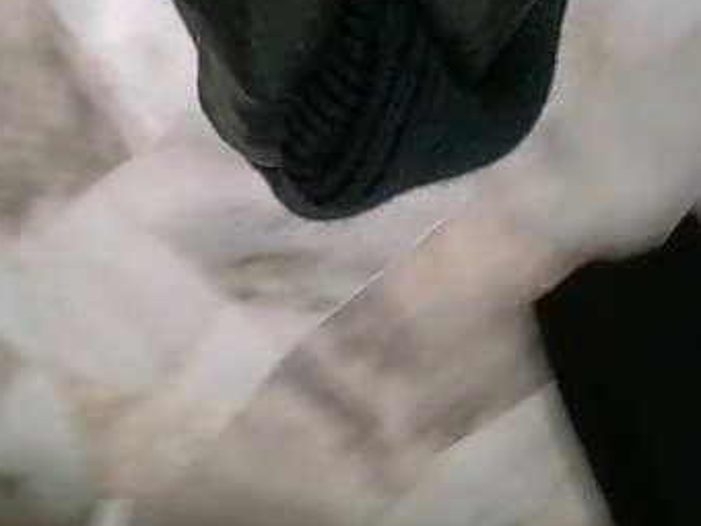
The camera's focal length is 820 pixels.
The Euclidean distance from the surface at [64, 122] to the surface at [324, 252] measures 342mm.
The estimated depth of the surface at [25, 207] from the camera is 970mm.
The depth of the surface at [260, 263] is 1022mm.
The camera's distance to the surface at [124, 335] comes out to 1105mm.
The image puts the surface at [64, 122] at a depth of 896mm.
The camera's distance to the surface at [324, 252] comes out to 1008mm.
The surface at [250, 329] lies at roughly 1093mm from the camera.
